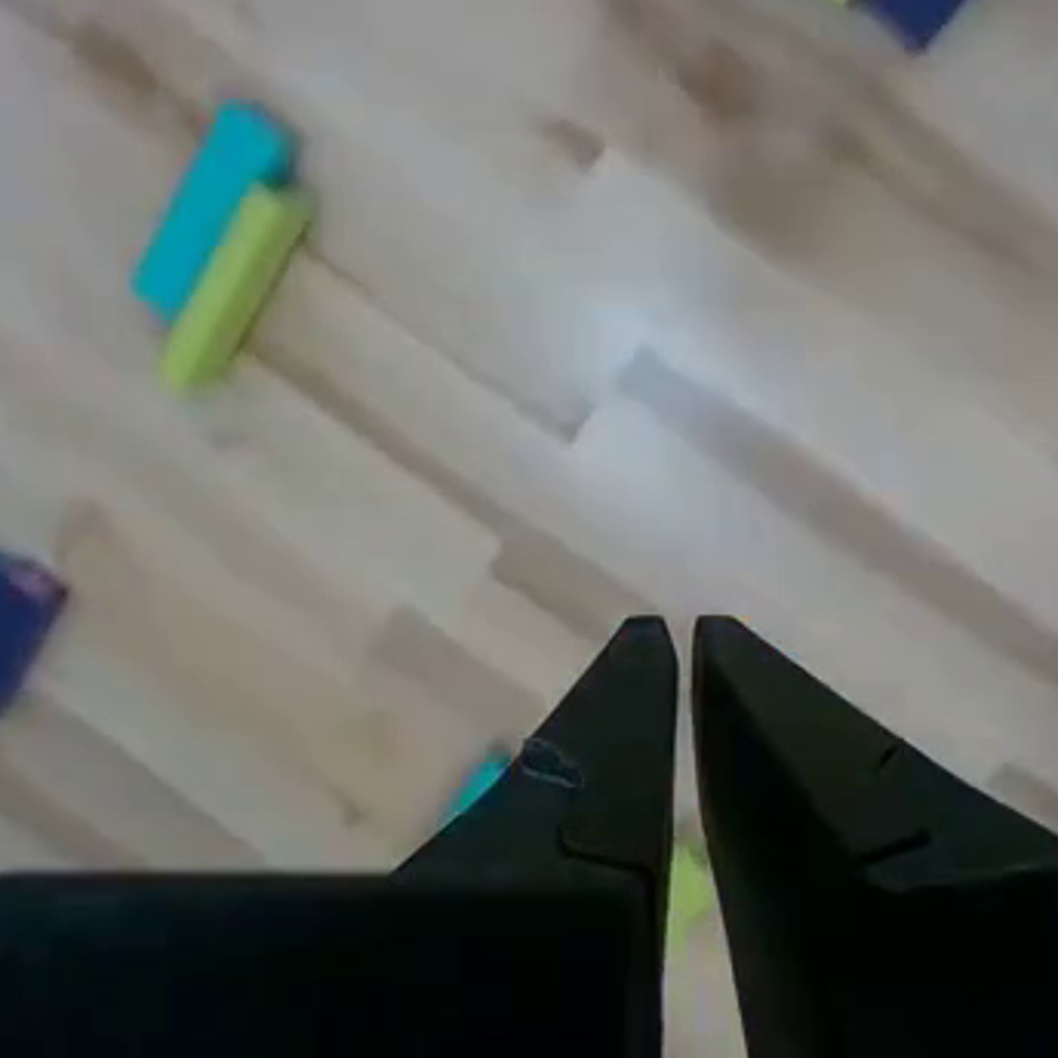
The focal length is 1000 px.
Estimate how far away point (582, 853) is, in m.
0.06
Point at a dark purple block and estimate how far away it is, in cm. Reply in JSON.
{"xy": [26, 598], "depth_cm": 38.8}
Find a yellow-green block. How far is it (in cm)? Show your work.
Location: (278, 210)
Opposite edges: (178, 392), (287, 189)
Apparent size = sqrt((287 - 178)**2 + (392 - 189)**2) = 230 px
True size ~ 7.9 cm
Distance from the camera = focal length * true size / apparent size = 1000 * 7.9 / 230 = 34.3 cm
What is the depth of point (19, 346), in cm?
37.6
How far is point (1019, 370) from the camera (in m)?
0.31
